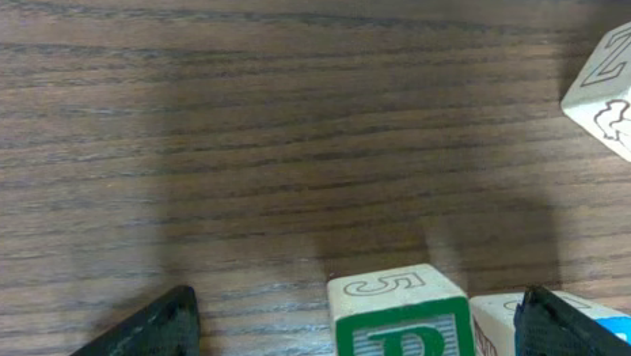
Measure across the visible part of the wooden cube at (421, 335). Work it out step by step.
Physical size ≈ 2.9 cm
Opposite edges: (337, 346), (470, 329)
Size in the image = √((470 − 337)² + (346 − 329)²) = 134 px
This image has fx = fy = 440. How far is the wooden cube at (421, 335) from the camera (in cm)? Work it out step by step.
Depth = focal length × physical size ÷ size in the image = 440 × 2.9 ÷ 134 = 9.5 cm
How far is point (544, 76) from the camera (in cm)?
13.2
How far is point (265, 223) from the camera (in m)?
0.121
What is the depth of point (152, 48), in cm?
11.9
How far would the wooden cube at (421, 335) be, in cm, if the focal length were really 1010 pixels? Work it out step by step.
Depth = focal length × physical size ÷ size in the image = 1010 × 2.9 ÷ 134 = 21.9 cm
